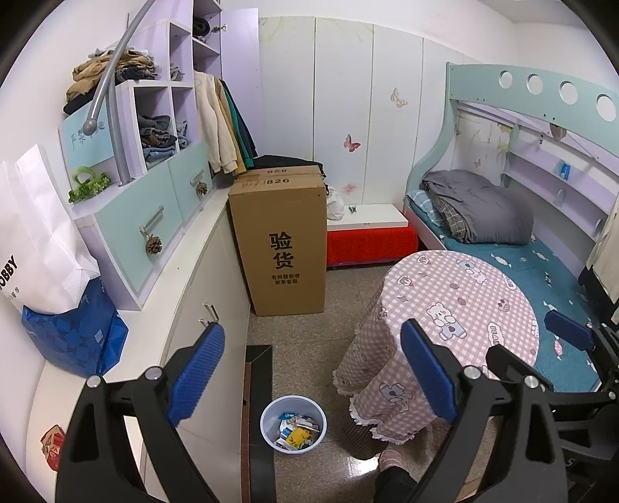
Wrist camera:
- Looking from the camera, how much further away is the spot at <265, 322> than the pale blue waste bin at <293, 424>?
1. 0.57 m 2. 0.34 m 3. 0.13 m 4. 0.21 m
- 1. 0.57 m
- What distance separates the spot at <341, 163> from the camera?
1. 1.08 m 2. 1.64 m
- 2. 1.64 m
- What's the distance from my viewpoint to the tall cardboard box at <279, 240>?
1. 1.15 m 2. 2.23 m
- 1. 1.15 m
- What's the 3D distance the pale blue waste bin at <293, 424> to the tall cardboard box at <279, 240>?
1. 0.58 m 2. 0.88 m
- 2. 0.88 m
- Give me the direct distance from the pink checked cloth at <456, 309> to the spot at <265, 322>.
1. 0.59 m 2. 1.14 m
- 2. 1.14 m
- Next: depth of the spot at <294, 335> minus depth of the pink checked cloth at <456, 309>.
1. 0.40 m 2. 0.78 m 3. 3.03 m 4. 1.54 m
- 2. 0.78 m
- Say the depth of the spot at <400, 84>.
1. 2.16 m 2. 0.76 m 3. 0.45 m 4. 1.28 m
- 4. 1.28 m
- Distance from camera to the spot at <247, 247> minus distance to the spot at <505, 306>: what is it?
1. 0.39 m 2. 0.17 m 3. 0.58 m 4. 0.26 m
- 3. 0.58 m
